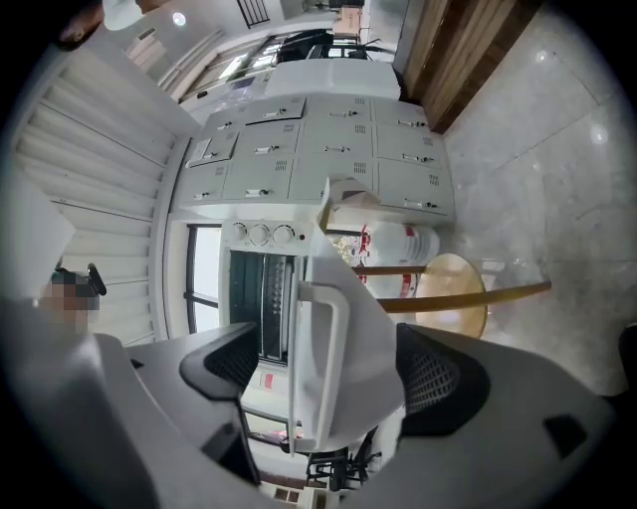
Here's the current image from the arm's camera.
Identify the one closer to the camera: the spot at pixel (363,210) or the toaster oven door handle at pixel (335,343).

The toaster oven door handle at pixel (335,343).

How far is the spot at pixel (288,157) located from the toaster oven door handle at pixel (335,343)?

92.7 cm.

Depth to the spot at pixel (448,215), please.

69.9 cm.

The spot at pixel (239,222) or the spot at pixel (375,148): which one is nearer the camera?

The spot at pixel (239,222).

Can you tell how far the spot at pixel (208,199) is from the camera?

80.5 cm.

Need depth of the spot at pixel (431,142) from the camera.

70.2 cm.

How much distance lies between the spot at pixel (239,222) and the spot at pixel (431,142), point to point?

116.0 cm.

The spot at pixel (375,148) to the spot at pixel (448,215), how far?

56.5 cm.

